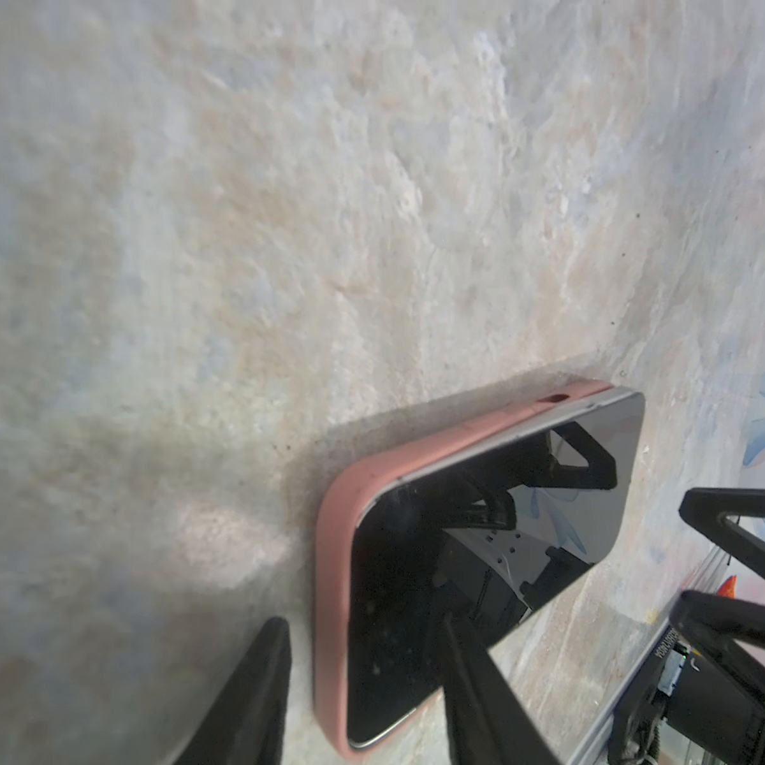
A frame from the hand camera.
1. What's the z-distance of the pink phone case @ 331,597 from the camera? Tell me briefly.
It's about 0.094 m away.
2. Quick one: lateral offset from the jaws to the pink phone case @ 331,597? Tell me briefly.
0.006 m to the left, approximately.
